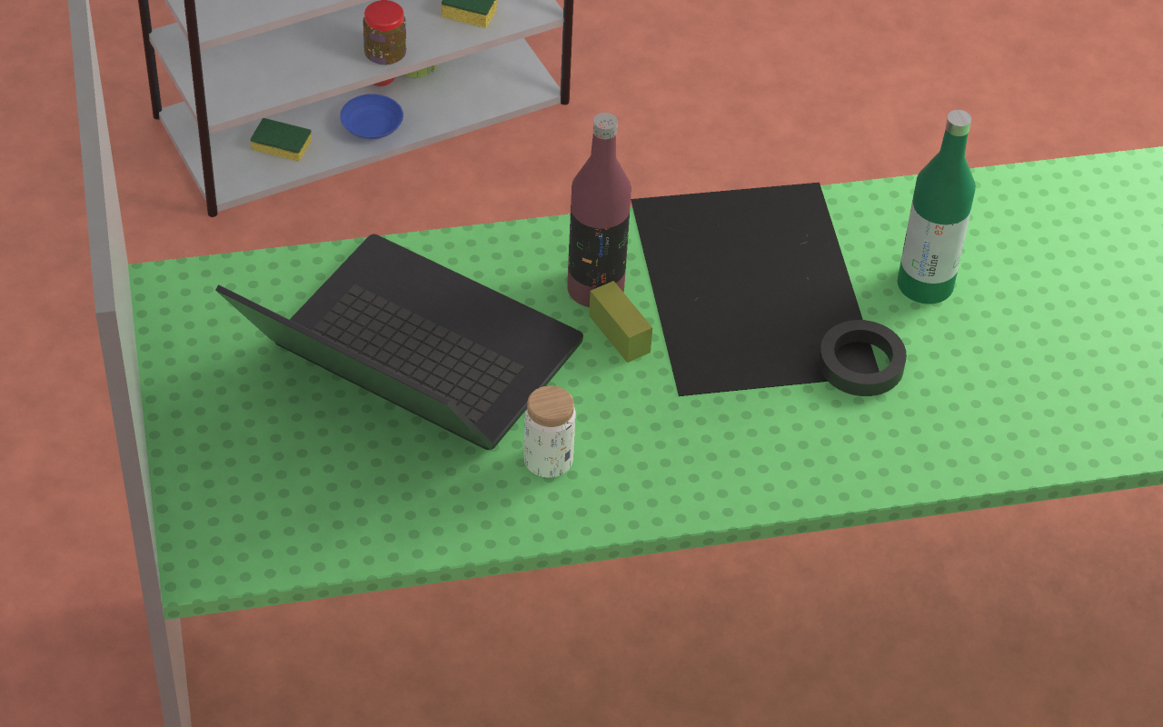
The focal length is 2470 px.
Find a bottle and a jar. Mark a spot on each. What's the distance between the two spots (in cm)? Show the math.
Bottle: pixel (939, 218), depth ≈ 315.3 cm
Jar: pixel (549, 432), depth ≈ 298.3 cm
Difference in the image plane ≈ 56.4 cm
Depth difference = 315.3 - 298.3 = 17.0 cm
Total distance = √(difference in the image plane² + depth difference²) = √(56.4² + 17.0²) = 58.9 cm
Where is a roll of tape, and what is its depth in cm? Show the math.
Position in the image: (858, 380)
Edge pixels: (821, 351), (904, 365)
Size in the image = √((904 - 821)² + (365 - 351)²) = 84 px
Actual size ≈ 10.8 cm
Distance = focal length × actual size / size in the image = 2470 × 10.8 / 84 = 317.6 cm
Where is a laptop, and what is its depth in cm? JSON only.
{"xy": [423, 339], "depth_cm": 318.3}
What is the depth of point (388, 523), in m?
3.000
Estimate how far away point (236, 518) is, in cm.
299.8
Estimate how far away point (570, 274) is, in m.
3.234
